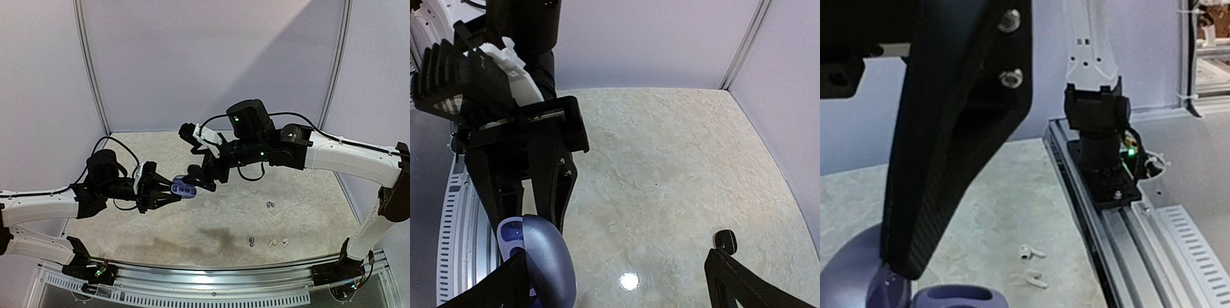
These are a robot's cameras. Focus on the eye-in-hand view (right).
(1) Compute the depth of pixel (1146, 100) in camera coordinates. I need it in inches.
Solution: That's 31.9 in.
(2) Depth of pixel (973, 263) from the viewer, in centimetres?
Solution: It's about 46.8 cm away.
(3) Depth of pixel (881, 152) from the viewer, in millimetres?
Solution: 781 mm or so.
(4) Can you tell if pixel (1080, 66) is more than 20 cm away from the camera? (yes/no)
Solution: yes
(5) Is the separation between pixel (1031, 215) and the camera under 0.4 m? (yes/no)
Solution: no
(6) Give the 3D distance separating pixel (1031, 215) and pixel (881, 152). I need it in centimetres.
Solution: It comes to 39.2 cm.
